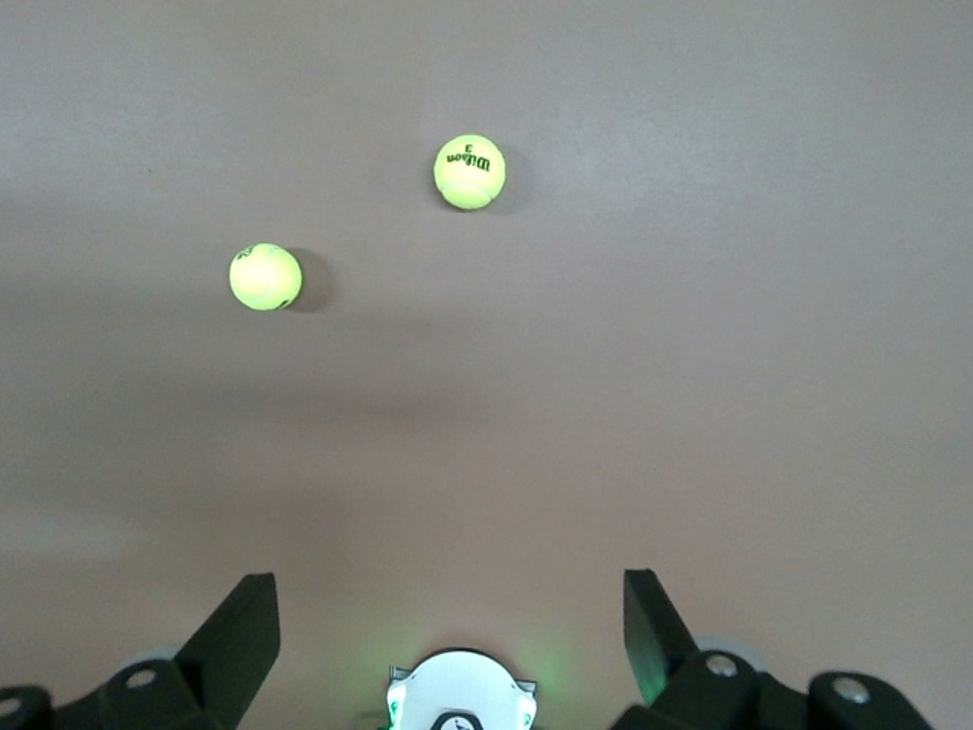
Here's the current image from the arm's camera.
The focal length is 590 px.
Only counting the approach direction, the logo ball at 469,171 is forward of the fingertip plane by 40.3 cm.
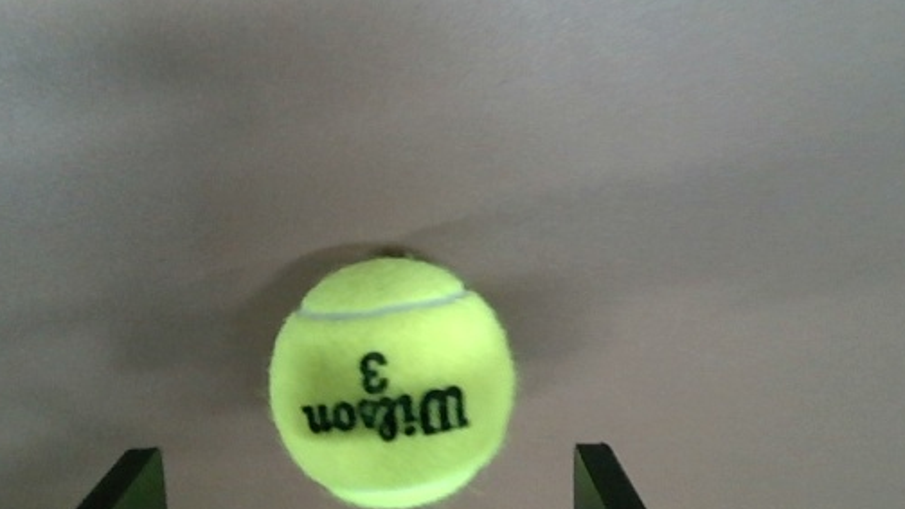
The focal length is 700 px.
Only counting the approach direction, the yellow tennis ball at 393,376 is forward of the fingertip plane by 0.9 cm.
